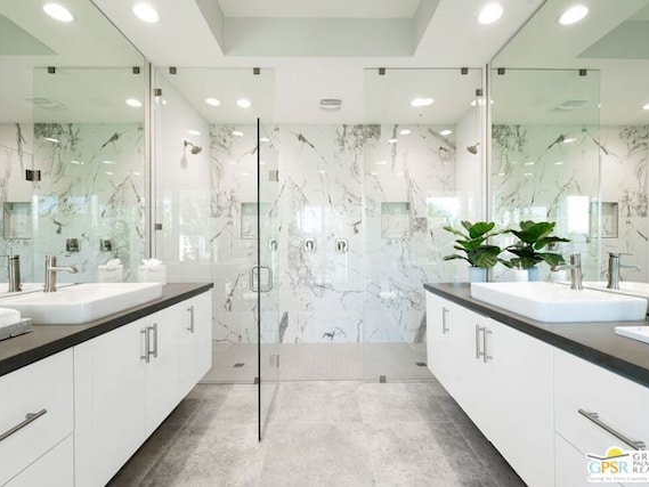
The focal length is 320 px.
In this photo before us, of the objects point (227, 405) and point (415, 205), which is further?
point (415, 205)

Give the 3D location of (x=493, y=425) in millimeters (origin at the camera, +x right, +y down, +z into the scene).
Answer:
(782, 846, 1491)

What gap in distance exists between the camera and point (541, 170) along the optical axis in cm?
214

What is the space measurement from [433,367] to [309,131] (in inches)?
110

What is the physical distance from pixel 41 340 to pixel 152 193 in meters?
1.83

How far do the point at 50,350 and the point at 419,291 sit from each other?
282 cm

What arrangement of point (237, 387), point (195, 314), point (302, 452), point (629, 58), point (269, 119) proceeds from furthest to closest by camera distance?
point (269, 119) > point (237, 387) > point (195, 314) > point (302, 452) > point (629, 58)

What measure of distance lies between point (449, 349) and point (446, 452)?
1.83ft

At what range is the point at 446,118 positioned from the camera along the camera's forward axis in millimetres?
3183

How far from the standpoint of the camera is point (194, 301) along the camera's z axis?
7.22 feet

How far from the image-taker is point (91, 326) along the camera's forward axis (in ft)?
3.99

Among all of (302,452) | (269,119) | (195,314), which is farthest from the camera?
(269,119)

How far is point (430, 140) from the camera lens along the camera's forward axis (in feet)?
10.9

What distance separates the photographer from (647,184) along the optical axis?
4.17ft

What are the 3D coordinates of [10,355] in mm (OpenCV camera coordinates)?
(-863, 307, 892)

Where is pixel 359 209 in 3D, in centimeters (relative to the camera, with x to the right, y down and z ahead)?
(41, -40, 372)

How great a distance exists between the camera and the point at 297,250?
12.2 feet

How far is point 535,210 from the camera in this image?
2.17 metres

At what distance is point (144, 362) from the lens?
156 centimetres

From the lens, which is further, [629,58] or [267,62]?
[267,62]

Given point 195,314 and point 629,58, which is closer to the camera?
point 629,58

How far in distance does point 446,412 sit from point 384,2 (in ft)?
9.57

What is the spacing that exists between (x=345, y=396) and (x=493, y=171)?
2128mm
